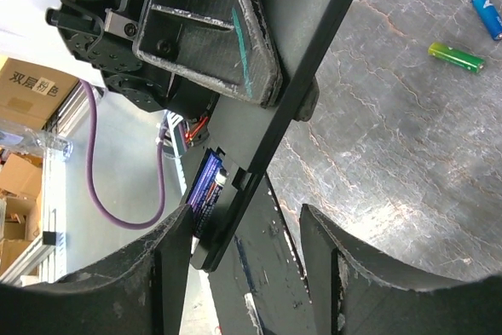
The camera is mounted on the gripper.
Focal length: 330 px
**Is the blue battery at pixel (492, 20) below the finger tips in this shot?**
no

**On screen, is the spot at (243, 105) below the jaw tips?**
no

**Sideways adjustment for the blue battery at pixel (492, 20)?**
7.3in right

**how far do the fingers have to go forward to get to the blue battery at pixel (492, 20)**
~6.3in

